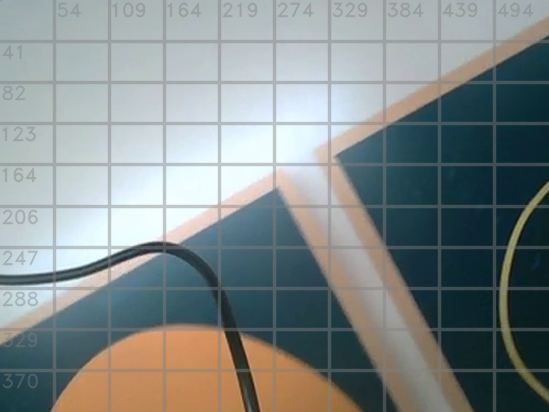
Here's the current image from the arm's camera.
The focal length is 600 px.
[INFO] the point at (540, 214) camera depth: 38.3 cm.
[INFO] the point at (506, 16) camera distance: 38.7 cm.
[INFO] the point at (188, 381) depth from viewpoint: 40.5 cm.
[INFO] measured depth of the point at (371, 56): 39.4 cm.
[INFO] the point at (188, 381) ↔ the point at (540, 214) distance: 25.8 cm.
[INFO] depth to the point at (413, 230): 39.1 cm.
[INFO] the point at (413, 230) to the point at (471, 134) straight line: 7.1 cm.
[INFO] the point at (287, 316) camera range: 39.8 cm.
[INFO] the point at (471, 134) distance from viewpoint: 38.7 cm.
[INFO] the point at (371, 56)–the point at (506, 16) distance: 8.6 cm.
